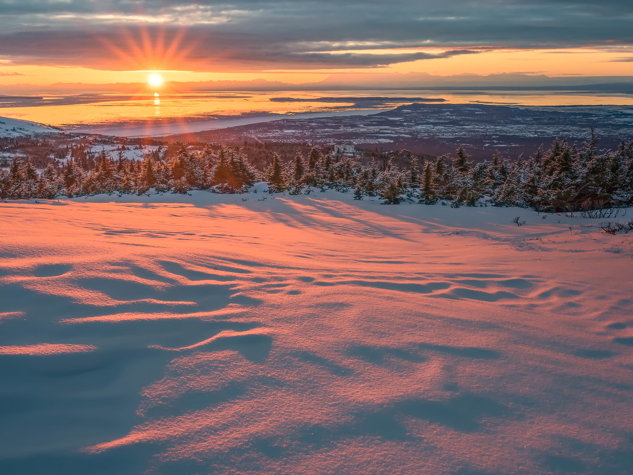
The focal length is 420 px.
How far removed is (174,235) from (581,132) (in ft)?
284

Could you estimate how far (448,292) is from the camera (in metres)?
3.79

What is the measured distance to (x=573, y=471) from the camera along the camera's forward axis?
1565 mm

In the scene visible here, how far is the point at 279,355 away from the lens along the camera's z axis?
240 centimetres

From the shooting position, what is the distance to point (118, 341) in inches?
95.9

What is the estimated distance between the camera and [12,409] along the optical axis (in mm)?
1882

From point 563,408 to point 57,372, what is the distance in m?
2.48

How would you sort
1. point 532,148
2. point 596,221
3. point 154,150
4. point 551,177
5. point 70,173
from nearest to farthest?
point 596,221, point 551,177, point 70,173, point 532,148, point 154,150

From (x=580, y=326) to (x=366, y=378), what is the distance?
191 cm

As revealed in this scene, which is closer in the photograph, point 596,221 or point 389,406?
point 389,406

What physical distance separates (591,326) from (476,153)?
205 feet

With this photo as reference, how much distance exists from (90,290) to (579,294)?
4068mm

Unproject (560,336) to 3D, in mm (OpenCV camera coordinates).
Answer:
(1716, 698, 2792)

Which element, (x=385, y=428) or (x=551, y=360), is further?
(x=551, y=360)

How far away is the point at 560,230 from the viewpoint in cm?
815

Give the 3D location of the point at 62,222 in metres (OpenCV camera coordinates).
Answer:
(-3.60, -0.21, 6.30)

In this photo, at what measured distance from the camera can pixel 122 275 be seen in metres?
3.33

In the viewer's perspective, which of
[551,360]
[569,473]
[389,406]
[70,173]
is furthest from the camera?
[70,173]

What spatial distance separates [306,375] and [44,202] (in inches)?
484

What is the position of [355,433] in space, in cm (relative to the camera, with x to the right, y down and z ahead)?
(17, 84, 178)

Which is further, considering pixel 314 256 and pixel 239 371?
pixel 314 256

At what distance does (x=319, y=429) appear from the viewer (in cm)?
180

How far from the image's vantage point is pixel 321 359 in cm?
236
